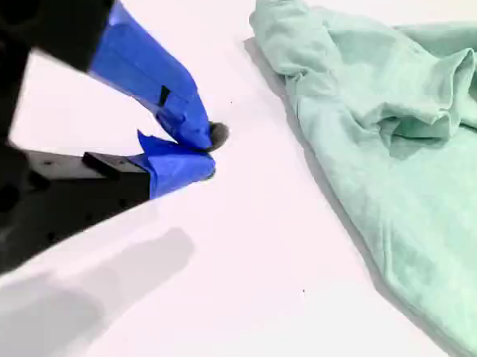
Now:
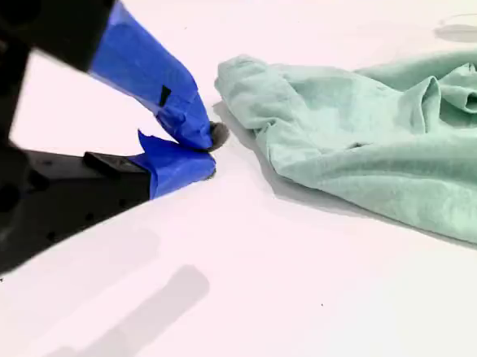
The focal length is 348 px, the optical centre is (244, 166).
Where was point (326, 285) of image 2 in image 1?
[312, 275]
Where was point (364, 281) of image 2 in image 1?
[348, 279]
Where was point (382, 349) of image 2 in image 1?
[349, 346]
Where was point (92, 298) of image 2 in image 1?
[92, 244]
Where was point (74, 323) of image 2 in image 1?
[73, 264]
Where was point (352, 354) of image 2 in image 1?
[320, 345]
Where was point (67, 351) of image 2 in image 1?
[64, 290]
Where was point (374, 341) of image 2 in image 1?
[343, 337]
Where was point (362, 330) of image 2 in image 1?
[334, 325]
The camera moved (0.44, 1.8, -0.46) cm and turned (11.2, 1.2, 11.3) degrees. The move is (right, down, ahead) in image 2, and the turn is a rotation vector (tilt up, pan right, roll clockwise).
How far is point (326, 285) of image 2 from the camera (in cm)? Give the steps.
Match in image 1: (312, 275)
Lens distortion: too large to triangulate
Depth by eye ≈ 13.1 cm
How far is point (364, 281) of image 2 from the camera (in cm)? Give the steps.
Match in image 1: (348, 279)
Lens distortion: too large to triangulate
Depth by eye ≈ 13.0 cm
